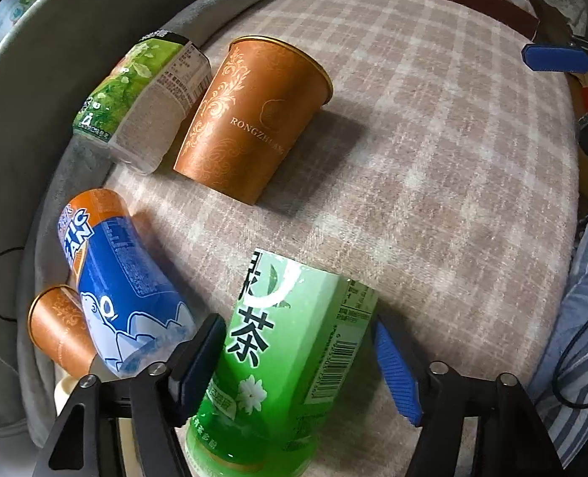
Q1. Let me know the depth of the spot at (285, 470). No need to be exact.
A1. 3 inches

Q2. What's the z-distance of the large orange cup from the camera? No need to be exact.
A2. 5 inches

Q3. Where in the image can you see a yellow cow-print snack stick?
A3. I can't tell, because I don't see any yellow cow-print snack stick.

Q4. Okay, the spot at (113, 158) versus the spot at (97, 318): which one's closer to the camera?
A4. The spot at (97, 318)

